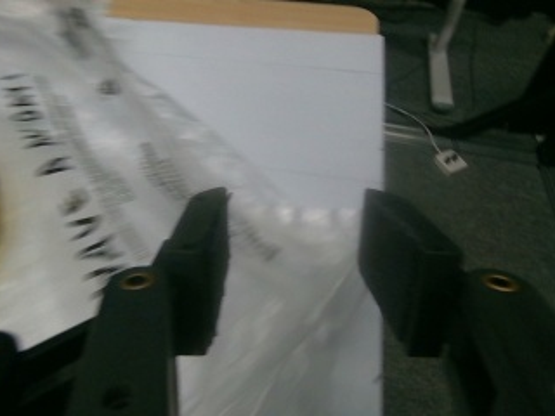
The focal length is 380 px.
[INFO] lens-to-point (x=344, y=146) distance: 21.6 cm
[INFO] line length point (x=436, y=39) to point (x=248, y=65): 149.9 cm
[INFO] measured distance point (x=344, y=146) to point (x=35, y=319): 17.0 cm
